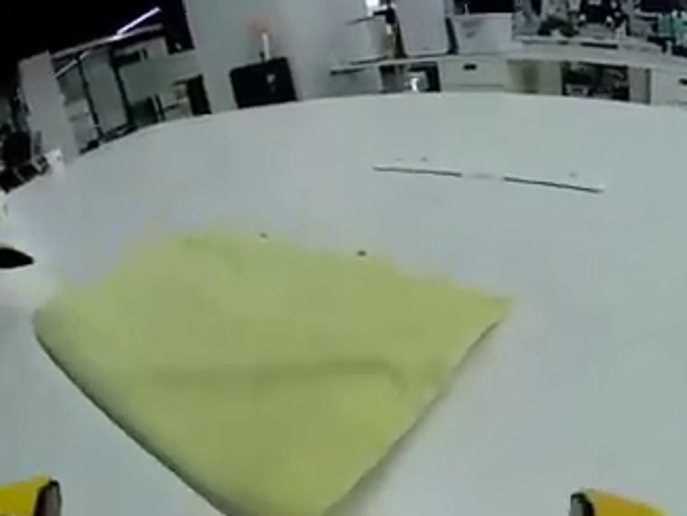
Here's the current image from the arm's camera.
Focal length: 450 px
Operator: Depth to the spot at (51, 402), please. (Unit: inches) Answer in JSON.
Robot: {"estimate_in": 10.1}
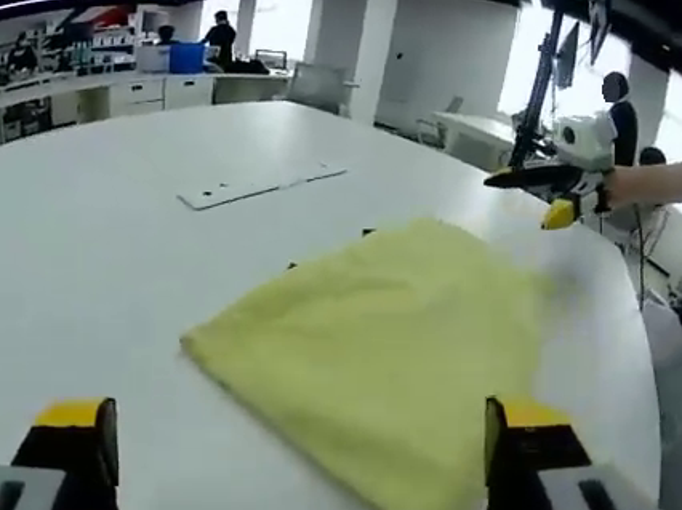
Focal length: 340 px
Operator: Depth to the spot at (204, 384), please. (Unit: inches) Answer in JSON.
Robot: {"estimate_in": 7.1}
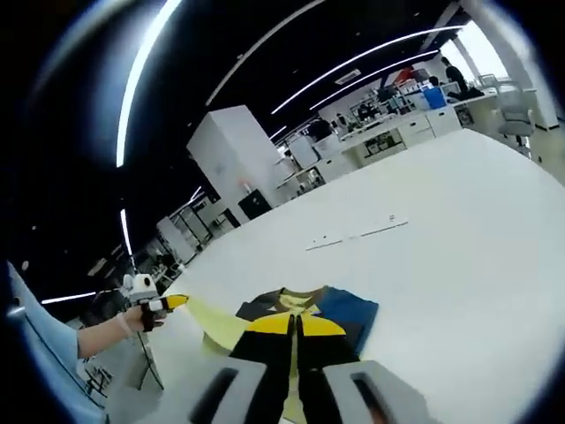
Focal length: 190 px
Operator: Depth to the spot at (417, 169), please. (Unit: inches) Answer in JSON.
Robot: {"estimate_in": 20.4}
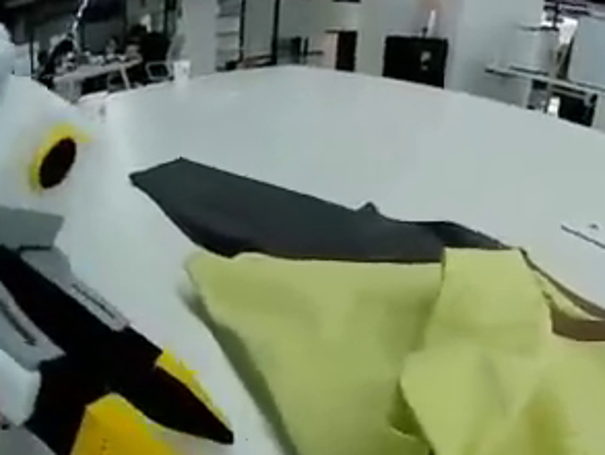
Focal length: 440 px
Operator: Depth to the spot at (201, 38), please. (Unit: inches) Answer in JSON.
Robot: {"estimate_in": 218.4}
